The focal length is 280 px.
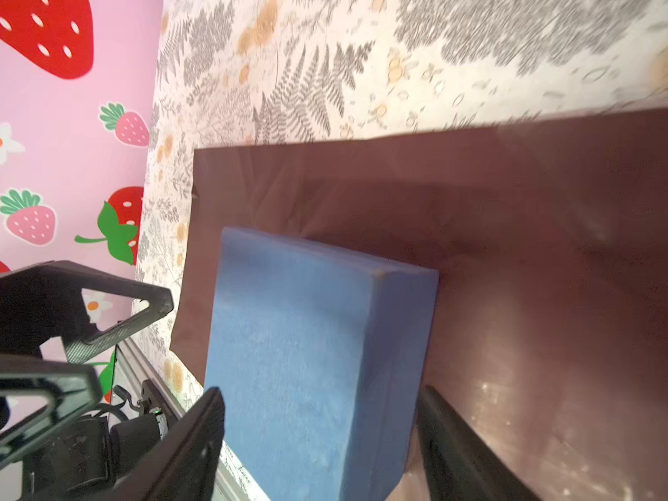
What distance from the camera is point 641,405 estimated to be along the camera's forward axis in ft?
0.40

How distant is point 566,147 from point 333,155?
0.483 feet

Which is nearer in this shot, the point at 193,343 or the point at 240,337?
the point at 240,337

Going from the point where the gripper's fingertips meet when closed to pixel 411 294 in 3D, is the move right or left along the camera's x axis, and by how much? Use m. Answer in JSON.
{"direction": "right", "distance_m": 0.044}

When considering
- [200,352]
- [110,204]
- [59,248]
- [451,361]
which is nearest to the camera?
[451,361]

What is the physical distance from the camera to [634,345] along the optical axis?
12.3 centimetres

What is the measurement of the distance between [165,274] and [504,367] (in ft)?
1.58

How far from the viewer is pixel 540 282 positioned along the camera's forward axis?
143 mm

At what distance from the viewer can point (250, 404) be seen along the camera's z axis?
6.60 inches

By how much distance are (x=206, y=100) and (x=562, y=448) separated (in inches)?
18.70

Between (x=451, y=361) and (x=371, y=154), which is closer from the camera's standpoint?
(x=451, y=361)

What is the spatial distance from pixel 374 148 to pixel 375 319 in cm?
13.2

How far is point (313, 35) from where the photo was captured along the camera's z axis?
9.96 inches

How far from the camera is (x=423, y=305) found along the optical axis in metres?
0.16

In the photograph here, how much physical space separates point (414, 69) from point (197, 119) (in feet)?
1.12

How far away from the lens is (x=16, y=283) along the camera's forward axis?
154 mm

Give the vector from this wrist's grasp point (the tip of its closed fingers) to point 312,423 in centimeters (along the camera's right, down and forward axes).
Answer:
(-0.5, 2.8, 3.9)

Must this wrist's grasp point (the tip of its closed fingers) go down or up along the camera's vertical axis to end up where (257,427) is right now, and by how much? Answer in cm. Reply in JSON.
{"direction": "down", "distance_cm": 4.7}

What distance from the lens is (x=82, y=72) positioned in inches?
19.58

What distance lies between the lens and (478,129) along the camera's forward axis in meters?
0.16

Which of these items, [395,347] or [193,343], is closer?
[395,347]

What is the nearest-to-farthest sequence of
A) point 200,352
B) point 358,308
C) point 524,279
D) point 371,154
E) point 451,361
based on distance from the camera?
point 358,308
point 524,279
point 451,361
point 371,154
point 200,352

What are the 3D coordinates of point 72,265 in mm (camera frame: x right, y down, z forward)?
(-176, 9, 180)

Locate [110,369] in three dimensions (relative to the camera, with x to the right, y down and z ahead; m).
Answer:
(-0.502, 0.250, 0.612)

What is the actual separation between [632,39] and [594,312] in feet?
0.37

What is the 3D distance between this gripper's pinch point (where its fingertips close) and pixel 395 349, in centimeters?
5.6

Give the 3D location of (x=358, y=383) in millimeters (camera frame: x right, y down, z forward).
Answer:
(10, 52, 119)
